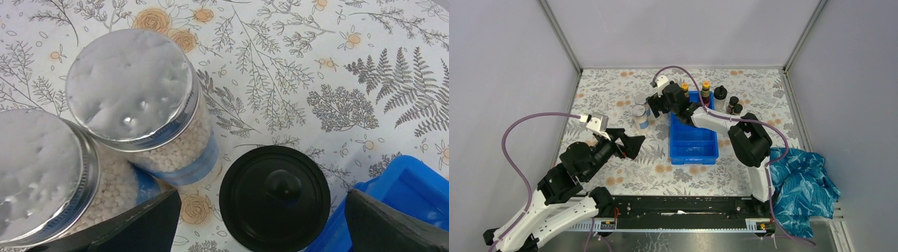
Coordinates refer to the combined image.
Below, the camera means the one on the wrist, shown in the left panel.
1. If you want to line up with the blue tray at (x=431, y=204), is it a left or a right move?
right
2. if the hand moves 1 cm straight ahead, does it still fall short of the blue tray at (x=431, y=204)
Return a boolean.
true
